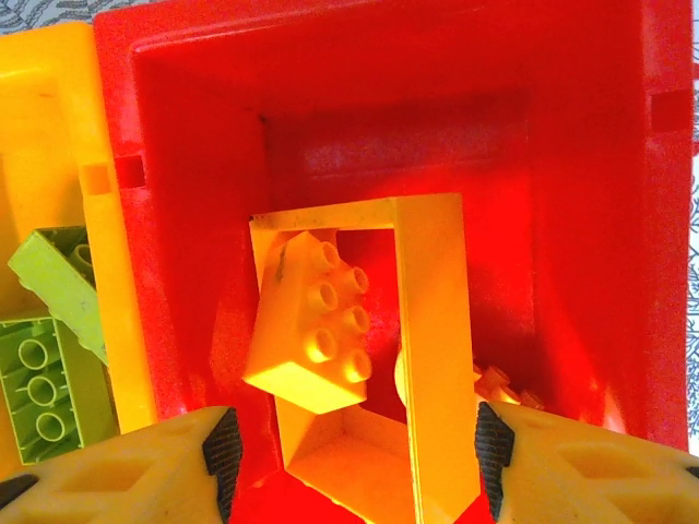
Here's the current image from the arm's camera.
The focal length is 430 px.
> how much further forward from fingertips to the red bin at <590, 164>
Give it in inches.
Roughly 1.4 inches
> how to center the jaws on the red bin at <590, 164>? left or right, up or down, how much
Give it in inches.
Right: 2.3 inches, then up: 1.9 inches
